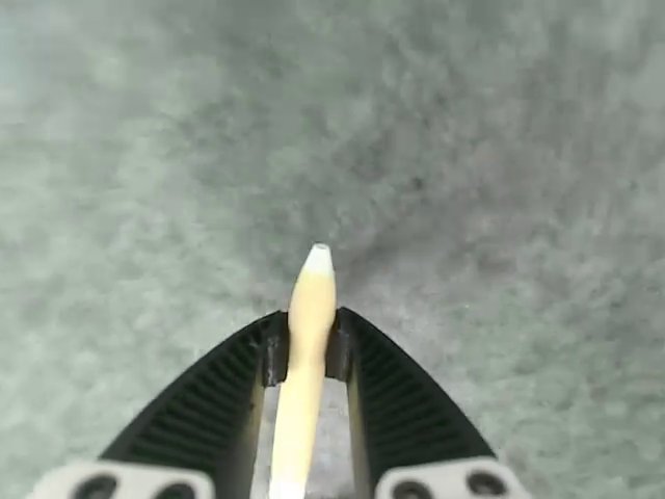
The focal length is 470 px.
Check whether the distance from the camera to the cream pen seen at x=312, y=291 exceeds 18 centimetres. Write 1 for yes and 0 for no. 0
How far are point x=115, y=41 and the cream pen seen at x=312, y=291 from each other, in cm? 8.0
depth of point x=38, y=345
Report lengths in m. 0.161
